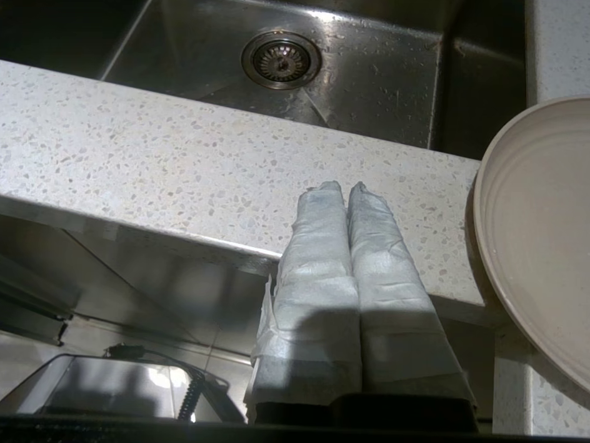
Judging from the image, how far is the spot at pixel (x=569, y=62) from the spot at pixel (x=104, y=93) in cm? Round it. Format: JSON -> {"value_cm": 34}
Does the camera see the spot at pixel (x=569, y=62) from a shorter distance than the spot at pixel (x=167, y=162)? Format: JSON -> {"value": false}
Please report the distance between the lens and the spot at pixel (x=104, y=93). (Unit: cm) Round it. Format: JSON -> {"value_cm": 28}
